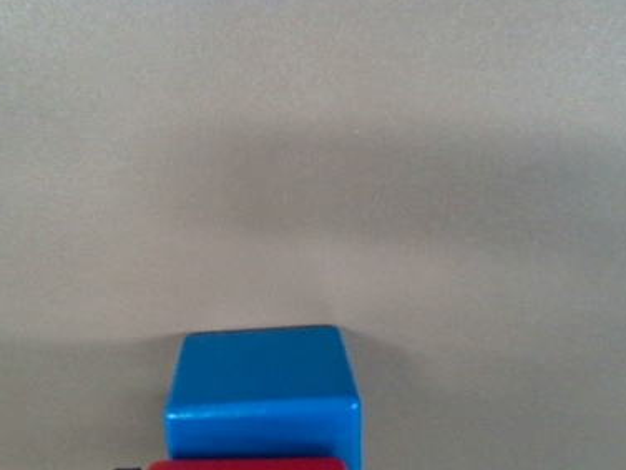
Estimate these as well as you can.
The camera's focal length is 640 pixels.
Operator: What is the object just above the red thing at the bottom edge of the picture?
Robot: It is a shiny blue block with rounded edges.
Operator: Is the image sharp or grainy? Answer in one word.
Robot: Grainy
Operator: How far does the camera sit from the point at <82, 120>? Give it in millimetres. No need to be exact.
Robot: 180 mm
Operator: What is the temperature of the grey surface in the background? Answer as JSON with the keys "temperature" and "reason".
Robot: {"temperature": null, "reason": "The photo can't show how warm or cold the surface is."}
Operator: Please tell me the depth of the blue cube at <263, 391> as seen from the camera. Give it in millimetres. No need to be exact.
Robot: 164 mm
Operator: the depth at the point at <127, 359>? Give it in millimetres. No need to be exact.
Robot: 198 mm
